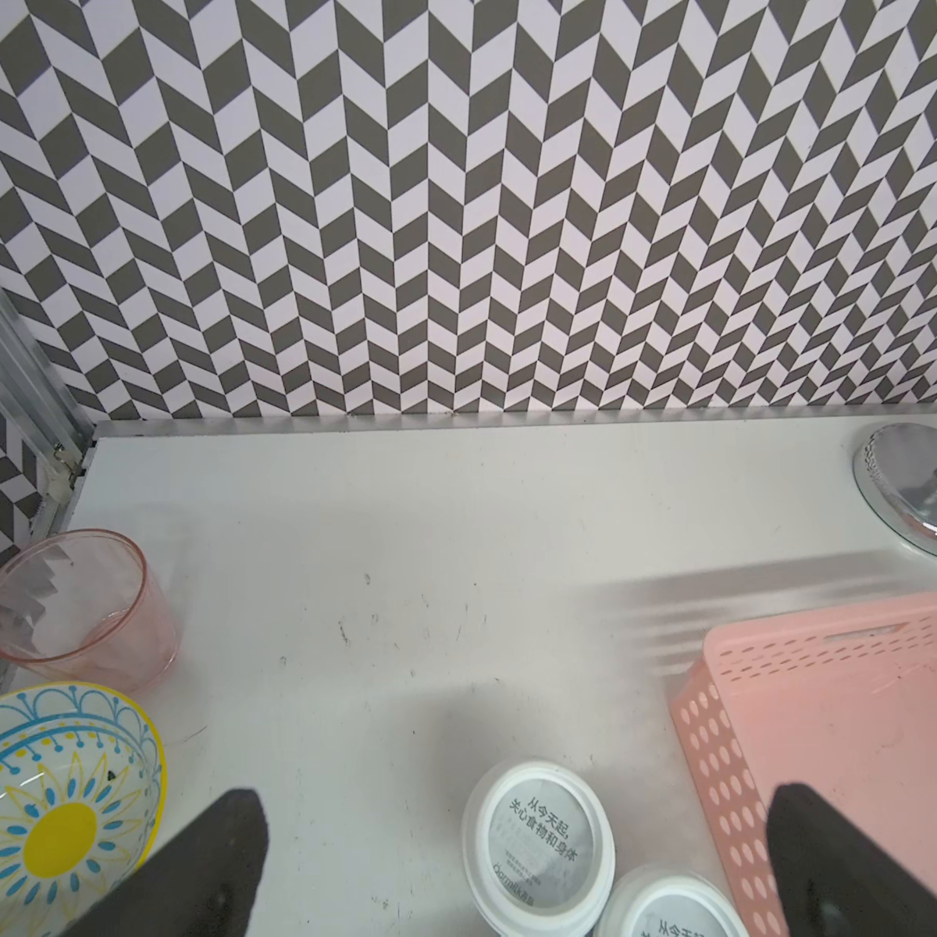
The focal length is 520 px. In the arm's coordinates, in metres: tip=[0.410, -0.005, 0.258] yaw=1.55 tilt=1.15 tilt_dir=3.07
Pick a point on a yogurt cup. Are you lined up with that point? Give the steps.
Yogurt cup: at (539, 844)
Spot straight below the gripper: (429, 895)
Gap right in the picture ≈ 0.048 m
Gap up in the picture ≈ 0.015 m
Picture right, in the arm's axes = (cos(yaw), sin(yaw)) = (cos(1.55), sin(1.55)) = (0.021, 1.000)
Picture up, in the arm's axes = (-sin(yaw), cos(yaw)) = (-1.000, 0.021)
Move = gap right × picture right + gap up × picture up = 0.048 × (0.021, 1.000) + 0.015 × (-1.000, 0.021) = (-0.014, 0.048) m
Target = tip + move = (0.410, -0.005) + (-0.014, 0.048) = (0.396, 0.043) m
Distance to move = √((-0.014)² + 0.048²) = 0.050 m
Lined up (within 0.02 m)? 0.050 ≥ 0.02, so no
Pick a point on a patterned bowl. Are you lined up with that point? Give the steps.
Patterned bowl: at (12, 818)
Spot straight below the gripper: (429, 895)
Gap right in the picture ≈ -0.216 m
Gap up in the picture ≈ 0.029 m
Picture right, in the arm's axes = (cos(yaw), sin(yaw)) = (cos(1.55), sin(1.55)) = (0.021, 1.000)
Picture up, in the arm's axes = (-sin(yaw), cos(yaw)) = (-1.000, 0.021)
Move = gap right × picture right + gap up × picture up = -0.216 × (0.021, 1.000) + 0.029 × (-1.000, 0.021) = (-0.034, -0.215) m
Target = tip + move = (0.410, -0.005) + (-0.034, -0.215) = (0.376, -0.220) m
Distance to move = √((-0.034)² + (-0.215)²) = 0.218 m
Lined up (within 0.02 m)? 0.218 ≥ 0.02, so no
